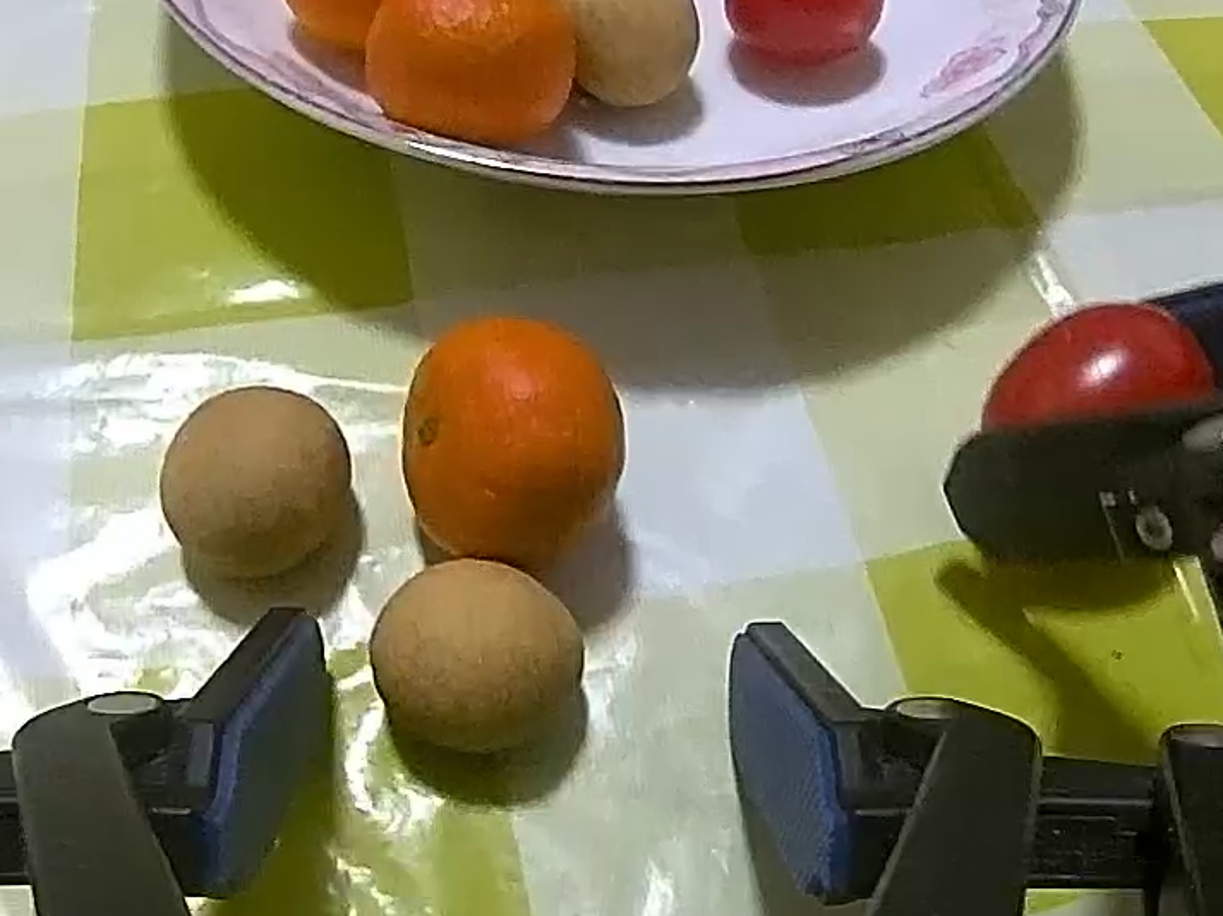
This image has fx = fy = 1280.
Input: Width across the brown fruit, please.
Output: Just about 0.026 m.
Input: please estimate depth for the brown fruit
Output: The camera is 0.149 m from the brown fruit.
